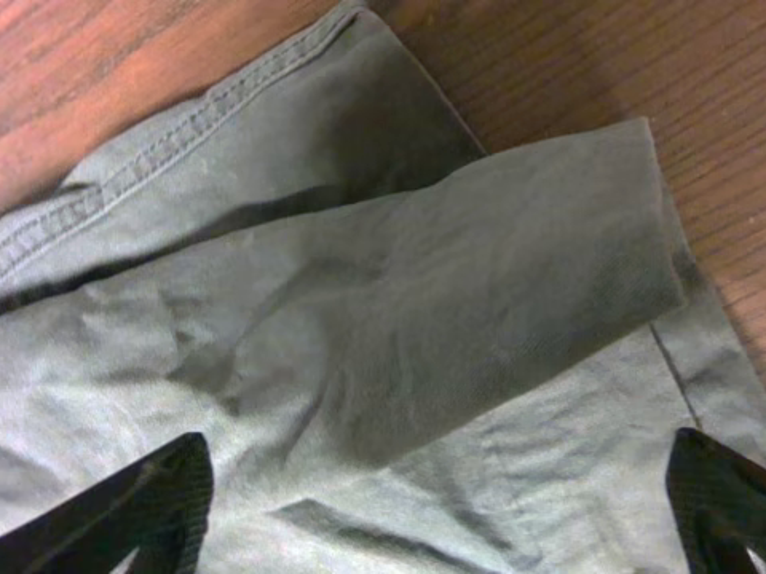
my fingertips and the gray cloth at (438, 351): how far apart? 61 mm from the fingertips.
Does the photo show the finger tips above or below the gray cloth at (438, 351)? In the photo, the finger tips are below the gray cloth at (438, 351).
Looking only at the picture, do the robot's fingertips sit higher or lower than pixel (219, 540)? The robot's fingertips are higher in the picture.
